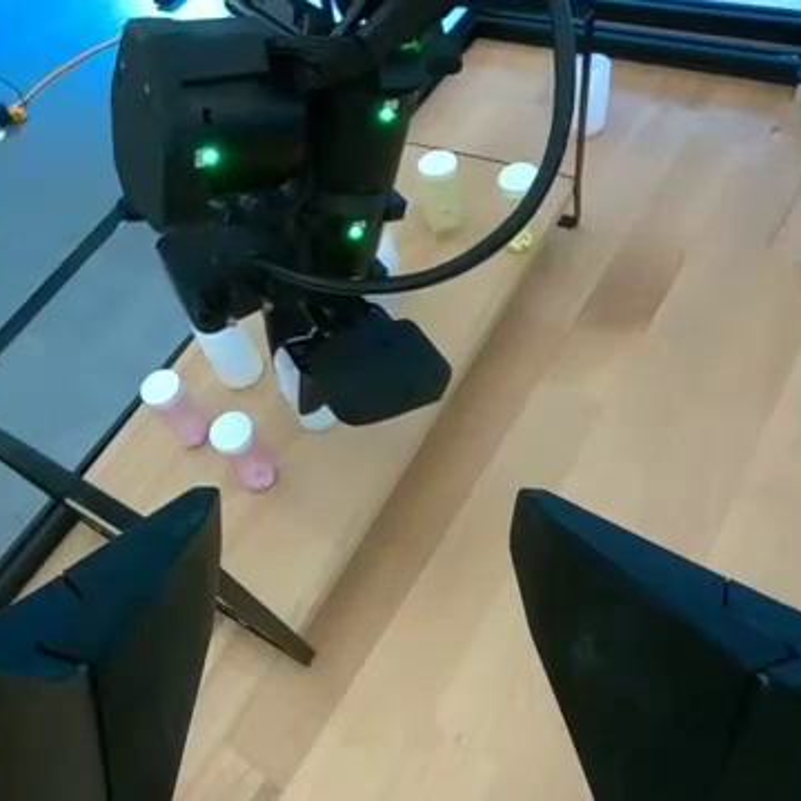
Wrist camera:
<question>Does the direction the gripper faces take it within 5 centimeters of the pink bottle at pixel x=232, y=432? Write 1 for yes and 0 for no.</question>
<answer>0</answer>
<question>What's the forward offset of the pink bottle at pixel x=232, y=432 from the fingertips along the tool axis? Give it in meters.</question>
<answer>0.301 meters</answer>
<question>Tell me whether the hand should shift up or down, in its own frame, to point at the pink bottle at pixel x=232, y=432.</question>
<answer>down</answer>
